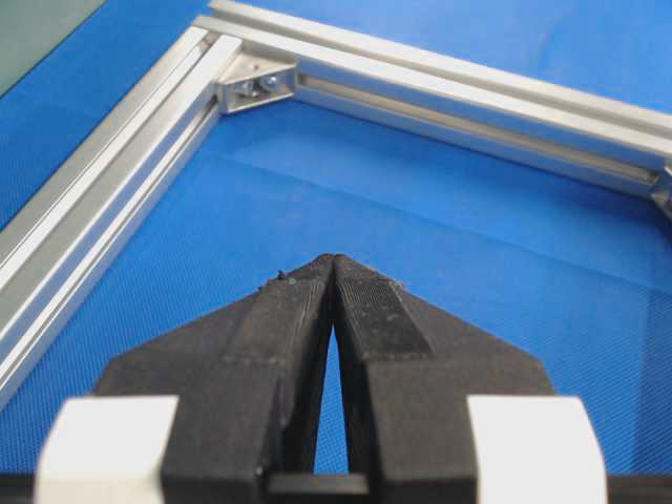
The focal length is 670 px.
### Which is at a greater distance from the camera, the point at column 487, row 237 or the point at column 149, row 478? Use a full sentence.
Of the two, the point at column 487, row 237 and the point at column 149, row 478, the farther is the point at column 487, row 237.

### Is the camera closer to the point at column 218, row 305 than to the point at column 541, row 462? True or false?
false

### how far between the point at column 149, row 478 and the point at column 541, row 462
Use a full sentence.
As the crow flies, the point at column 149, row 478 to the point at column 541, row 462 is 36 mm.

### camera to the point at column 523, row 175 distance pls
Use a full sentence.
Measured from the camera, the point at column 523, row 175 is 300 mm away.

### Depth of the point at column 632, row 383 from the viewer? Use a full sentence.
In camera coordinates, the point at column 632, row 383 has a depth of 237 mm.

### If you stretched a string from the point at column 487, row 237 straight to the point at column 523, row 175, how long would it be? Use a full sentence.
As the crow flies, the point at column 487, row 237 to the point at column 523, row 175 is 43 mm.

